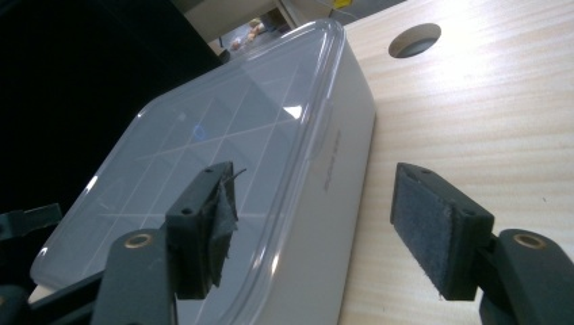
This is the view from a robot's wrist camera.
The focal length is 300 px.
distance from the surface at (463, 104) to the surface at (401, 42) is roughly 12.9 centimeters
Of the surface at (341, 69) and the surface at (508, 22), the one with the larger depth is the surface at (508, 22).
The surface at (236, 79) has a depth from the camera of 31.5 centimeters.
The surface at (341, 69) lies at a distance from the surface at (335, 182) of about 8.0 centimeters.
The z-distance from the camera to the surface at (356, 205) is 20.6 centimeters.
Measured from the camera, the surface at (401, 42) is 31.5 centimeters away.
